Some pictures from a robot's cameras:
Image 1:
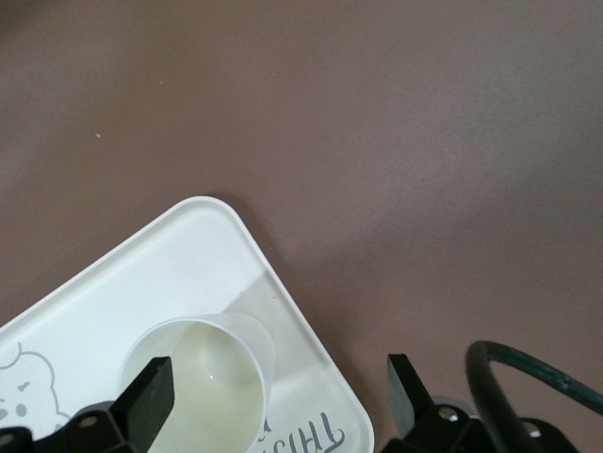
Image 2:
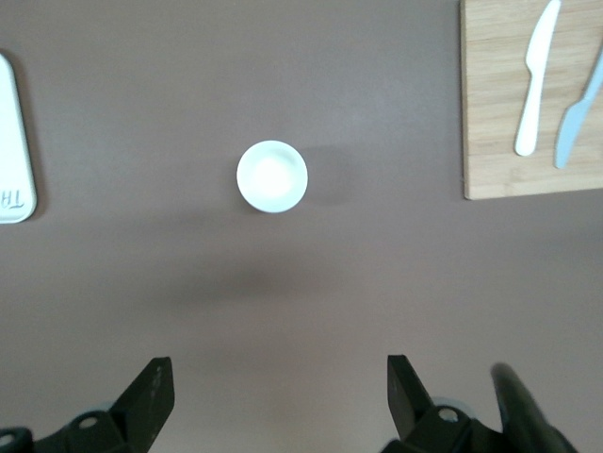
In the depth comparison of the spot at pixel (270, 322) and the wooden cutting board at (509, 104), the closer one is the wooden cutting board at (509, 104).
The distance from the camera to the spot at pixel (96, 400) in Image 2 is 21.4 inches.
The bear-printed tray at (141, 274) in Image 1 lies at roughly 10.5 inches from the camera.
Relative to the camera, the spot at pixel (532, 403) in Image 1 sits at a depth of 9.5 inches.
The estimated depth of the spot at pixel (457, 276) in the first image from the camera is 9.9 inches.
